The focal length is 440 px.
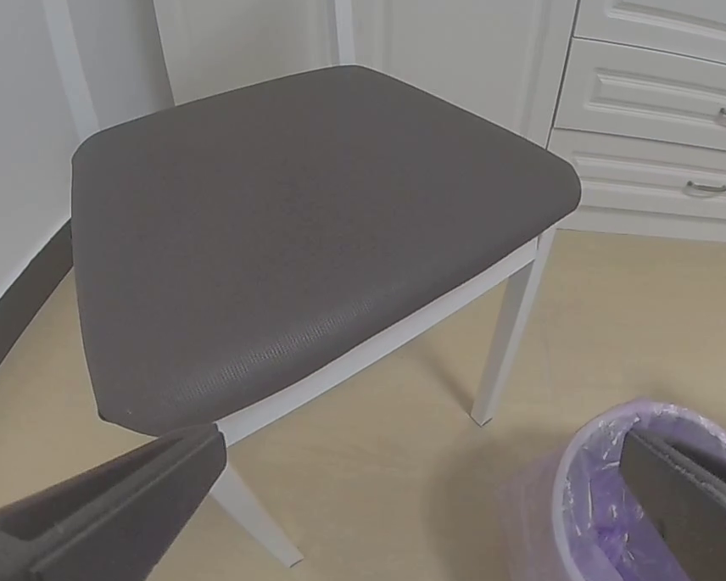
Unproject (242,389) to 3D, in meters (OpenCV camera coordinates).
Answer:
(-0.060, 0.050, 0.221)

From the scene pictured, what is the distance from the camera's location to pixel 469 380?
70.7 centimetres

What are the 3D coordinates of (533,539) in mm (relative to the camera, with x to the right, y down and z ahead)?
(147, 231, 360)

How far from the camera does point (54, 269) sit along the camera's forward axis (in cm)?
84.8

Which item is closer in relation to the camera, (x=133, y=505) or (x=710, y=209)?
(x=133, y=505)

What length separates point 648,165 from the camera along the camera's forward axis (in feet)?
2.563

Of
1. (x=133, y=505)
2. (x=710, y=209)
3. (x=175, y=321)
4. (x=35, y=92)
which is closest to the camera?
(x=133, y=505)

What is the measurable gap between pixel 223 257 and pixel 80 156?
0.243m

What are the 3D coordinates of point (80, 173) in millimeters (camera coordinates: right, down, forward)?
(-262, -98, 359)

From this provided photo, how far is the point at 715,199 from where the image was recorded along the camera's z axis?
2.631 feet

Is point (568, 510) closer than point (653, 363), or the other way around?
point (568, 510)

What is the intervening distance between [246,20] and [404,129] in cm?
54.1

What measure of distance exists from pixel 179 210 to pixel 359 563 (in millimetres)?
477

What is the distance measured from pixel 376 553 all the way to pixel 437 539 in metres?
0.080

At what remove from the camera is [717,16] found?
0.528 metres

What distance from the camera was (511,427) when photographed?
2.112 feet

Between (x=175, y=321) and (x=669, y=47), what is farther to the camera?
(x=669, y=47)

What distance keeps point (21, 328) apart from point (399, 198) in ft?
2.836

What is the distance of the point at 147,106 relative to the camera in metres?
1.043

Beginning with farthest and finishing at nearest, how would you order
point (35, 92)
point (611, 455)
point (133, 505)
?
1. point (35, 92)
2. point (611, 455)
3. point (133, 505)

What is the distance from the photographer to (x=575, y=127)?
0.753 meters

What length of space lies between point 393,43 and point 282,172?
519 mm

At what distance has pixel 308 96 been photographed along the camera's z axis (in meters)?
0.442
